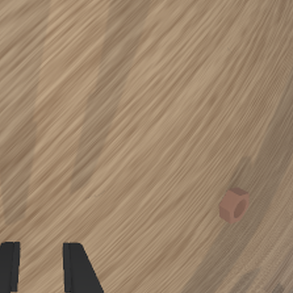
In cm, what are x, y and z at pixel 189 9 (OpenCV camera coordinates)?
(2.4, -6.1, 11.7)

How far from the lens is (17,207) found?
0.311ft

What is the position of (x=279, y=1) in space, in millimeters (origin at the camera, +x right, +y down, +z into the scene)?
(102, -93, 163)

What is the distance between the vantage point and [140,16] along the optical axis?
0.103 m

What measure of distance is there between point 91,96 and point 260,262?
0.262m

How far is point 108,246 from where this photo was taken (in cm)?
12.8

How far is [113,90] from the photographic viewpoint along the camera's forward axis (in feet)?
0.343

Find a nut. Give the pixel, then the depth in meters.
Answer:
(230, 204), 0.166 meters

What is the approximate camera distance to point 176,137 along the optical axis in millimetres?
131

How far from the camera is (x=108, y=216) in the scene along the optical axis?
122 millimetres

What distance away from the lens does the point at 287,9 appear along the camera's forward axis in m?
0.172

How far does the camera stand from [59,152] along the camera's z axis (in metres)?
0.099

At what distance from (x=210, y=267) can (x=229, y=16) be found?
0.168 m
